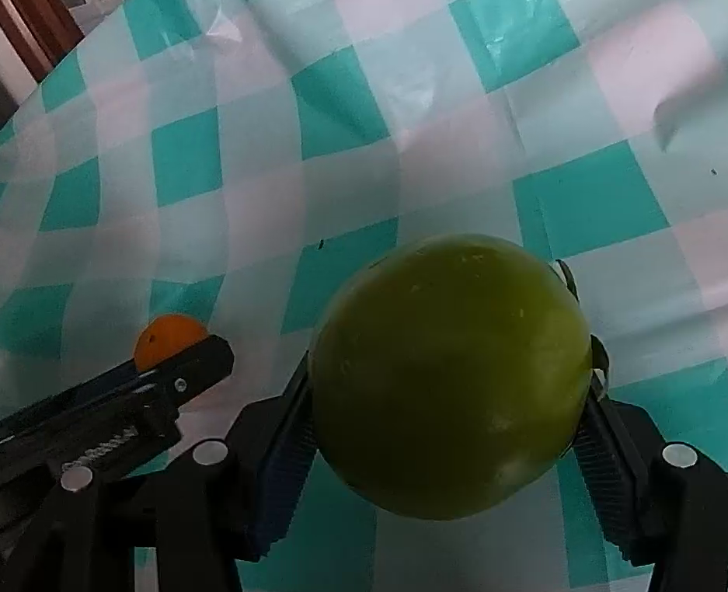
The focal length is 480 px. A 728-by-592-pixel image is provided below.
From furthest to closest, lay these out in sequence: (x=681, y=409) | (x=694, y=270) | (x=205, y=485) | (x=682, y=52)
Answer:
(x=682, y=52) > (x=694, y=270) > (x=681, y=409) > (x=205, y=485)

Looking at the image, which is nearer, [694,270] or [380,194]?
[694,270]

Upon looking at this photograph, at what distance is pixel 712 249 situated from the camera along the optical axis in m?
0.129

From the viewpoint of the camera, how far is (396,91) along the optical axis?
0.788ft

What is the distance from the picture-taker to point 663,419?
0.361 ft

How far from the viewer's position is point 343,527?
14.2cm

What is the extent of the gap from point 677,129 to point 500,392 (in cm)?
15.6

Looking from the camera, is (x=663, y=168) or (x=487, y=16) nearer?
(x=663, y=168)

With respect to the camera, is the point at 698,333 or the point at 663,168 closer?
the point at 698,333

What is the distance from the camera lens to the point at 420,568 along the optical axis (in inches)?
4.77

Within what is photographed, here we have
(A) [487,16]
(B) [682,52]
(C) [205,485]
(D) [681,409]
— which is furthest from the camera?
(A) [487,16]

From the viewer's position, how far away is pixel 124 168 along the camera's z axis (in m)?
0.307

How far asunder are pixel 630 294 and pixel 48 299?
1.032 feet

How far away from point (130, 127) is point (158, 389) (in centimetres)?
24.3

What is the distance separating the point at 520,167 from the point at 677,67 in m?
0.088

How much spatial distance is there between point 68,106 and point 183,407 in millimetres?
262

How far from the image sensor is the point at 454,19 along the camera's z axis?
218 millimetres

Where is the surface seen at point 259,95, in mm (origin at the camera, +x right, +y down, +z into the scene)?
(-69, -122, 277)

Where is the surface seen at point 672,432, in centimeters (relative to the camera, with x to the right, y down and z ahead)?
(8.1, 4.0, 10.6)

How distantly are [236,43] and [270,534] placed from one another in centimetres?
28.7

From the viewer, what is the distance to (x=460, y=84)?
0.230m

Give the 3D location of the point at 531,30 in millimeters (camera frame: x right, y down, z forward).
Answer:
(82, -136, 207)

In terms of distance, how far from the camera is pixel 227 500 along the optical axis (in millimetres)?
78
